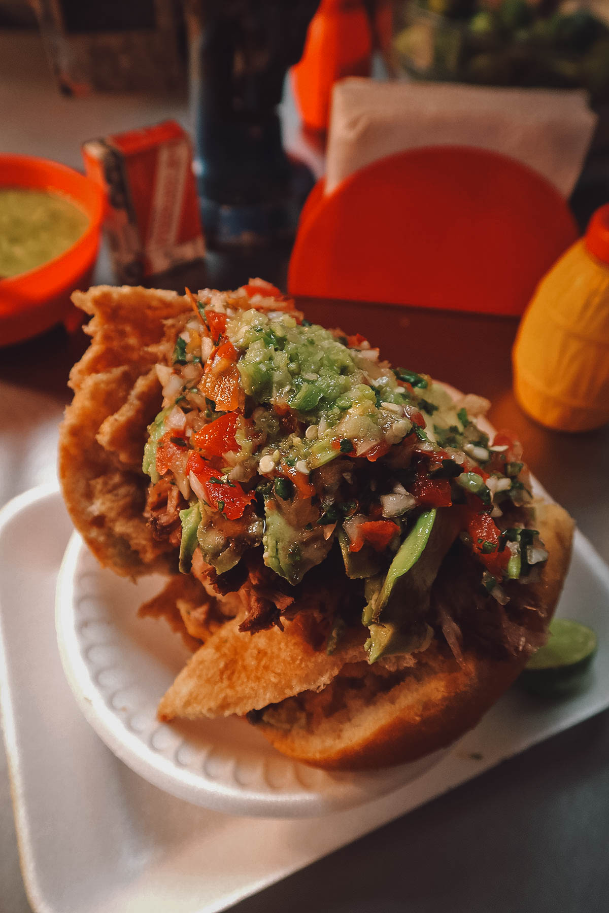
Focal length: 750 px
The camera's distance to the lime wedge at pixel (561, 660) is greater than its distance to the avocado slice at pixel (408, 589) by 5.1 cm.
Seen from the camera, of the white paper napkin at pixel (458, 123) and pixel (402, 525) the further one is the white paper napkin at pixel (458, 123).
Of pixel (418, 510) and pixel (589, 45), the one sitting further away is pixel (589, 45).
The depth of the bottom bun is 19.7 cm.
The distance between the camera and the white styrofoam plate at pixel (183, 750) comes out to 20.3 cm.
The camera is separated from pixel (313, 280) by 39.2 cm.
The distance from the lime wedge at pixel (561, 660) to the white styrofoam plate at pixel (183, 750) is 11.4 cm.
